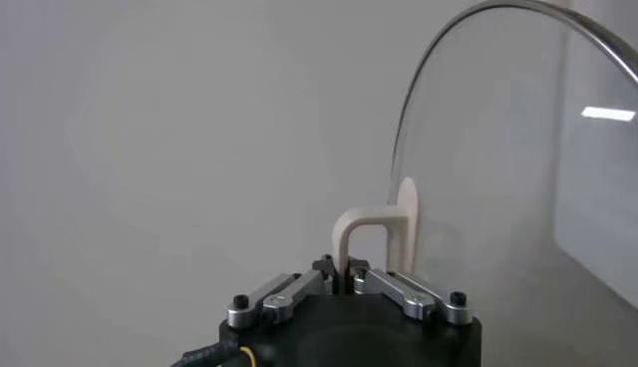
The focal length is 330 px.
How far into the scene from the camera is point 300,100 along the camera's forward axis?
0.57 metres

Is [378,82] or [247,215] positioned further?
[247,215]

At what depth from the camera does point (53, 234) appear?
713mm

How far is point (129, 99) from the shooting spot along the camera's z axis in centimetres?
60.1

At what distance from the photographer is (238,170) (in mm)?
622

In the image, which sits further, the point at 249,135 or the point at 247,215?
the point at 247,215

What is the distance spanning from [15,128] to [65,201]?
16.7cm

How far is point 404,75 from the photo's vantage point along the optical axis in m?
0.54

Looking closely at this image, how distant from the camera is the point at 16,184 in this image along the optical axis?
2.241ft

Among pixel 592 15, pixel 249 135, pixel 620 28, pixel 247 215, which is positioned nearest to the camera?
pixel 620 28

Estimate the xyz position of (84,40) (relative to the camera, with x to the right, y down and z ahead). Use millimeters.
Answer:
(-423, -259, 576)

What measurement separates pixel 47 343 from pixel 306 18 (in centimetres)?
98.2

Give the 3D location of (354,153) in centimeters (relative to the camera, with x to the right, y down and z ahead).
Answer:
(5.8, -6.0, 59.0)

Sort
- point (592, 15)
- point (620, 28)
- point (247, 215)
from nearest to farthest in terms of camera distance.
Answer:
1. point (620, 28)
2. point (592, 15)
3. point (247, 215)

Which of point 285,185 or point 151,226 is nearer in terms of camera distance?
point 285,185

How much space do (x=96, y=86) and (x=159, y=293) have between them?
0.45 meters

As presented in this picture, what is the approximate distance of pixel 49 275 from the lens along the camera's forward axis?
2.455ft

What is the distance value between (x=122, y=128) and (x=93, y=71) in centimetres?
10.9

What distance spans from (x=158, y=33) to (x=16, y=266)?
644 millimetres

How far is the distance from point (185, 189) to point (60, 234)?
0.33m

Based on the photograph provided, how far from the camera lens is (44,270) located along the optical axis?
0.75m

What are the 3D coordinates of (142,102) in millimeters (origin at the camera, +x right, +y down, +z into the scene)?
(-332, -155, 600)

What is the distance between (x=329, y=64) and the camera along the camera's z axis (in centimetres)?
54.9
